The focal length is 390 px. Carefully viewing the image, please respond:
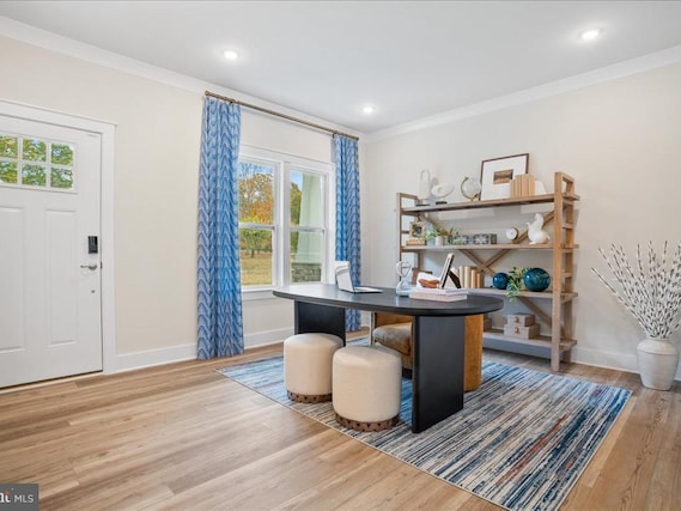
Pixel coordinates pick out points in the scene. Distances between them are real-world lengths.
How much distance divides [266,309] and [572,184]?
340 cm

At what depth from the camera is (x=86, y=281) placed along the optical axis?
127 inches

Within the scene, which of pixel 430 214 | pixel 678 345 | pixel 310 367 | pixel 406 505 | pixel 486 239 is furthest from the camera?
pixel 430 214

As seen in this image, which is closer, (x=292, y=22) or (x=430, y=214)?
(x=292, y=22)

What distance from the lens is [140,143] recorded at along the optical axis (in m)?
3.48

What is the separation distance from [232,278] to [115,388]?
142cm

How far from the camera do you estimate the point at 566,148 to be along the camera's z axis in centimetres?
379

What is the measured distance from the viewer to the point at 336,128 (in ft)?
16.9

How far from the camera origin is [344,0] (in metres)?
2.60

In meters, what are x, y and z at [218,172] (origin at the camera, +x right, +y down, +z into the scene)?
(-1.22, -0.83, 3.88)

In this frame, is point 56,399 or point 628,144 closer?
point 56,399

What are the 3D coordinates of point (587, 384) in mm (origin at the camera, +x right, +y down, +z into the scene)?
(1944, 1019, 3078)

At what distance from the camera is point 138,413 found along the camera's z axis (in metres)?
2.52

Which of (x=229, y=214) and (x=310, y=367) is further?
(x=229, y=214)

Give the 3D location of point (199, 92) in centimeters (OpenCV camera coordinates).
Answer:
(-139, -161, 383)

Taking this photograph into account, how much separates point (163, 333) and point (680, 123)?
4.79 m

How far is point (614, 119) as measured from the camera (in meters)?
3.50

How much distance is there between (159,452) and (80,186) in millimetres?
2299

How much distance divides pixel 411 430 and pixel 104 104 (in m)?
3.47

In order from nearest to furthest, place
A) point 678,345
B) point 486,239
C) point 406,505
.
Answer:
point 406,505, point 678,345, point 486,239

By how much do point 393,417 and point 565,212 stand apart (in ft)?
8.79

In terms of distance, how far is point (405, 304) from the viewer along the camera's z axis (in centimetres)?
218

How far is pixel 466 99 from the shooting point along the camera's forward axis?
4.27 meters
